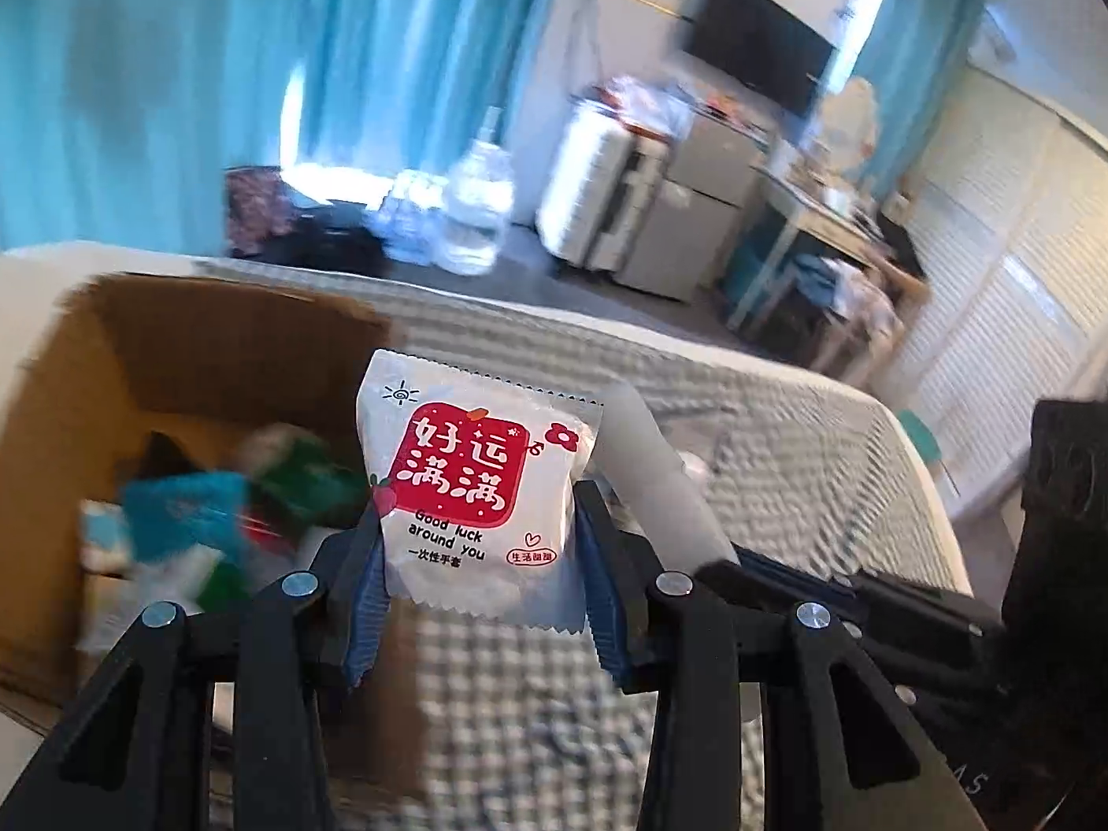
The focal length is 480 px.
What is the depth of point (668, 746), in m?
0.041
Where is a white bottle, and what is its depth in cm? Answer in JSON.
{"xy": [471, 227], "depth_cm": 161.4}
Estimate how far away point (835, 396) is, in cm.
61.6
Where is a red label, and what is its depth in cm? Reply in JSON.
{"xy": [457, 465], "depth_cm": 10.1}
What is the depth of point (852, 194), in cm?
172.4
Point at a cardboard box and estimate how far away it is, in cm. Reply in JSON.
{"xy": [204, 361], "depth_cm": 32.4}
